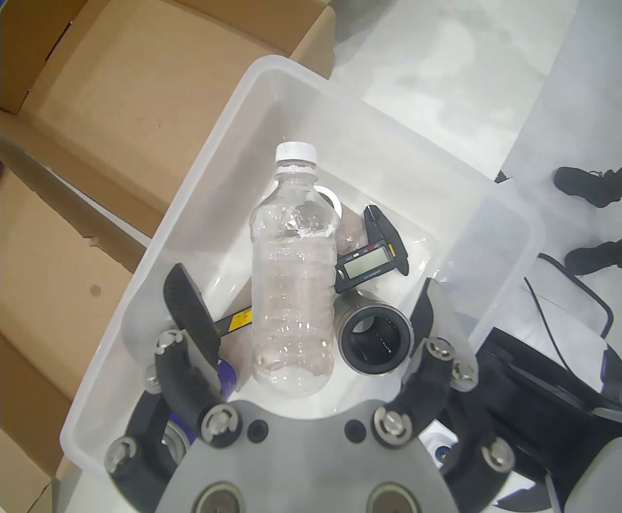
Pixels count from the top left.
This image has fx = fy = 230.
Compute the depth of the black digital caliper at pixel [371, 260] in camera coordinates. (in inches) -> Maybe 8.3 in.
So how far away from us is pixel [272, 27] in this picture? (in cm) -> That's 20.0 cm.
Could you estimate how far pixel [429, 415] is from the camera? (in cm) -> It's about 6.6 cm away.
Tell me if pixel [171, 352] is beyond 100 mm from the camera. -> no
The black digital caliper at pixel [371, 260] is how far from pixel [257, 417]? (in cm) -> Around 17.1 cm, point to point.
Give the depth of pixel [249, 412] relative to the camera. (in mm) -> Its depth is about 63 mm.
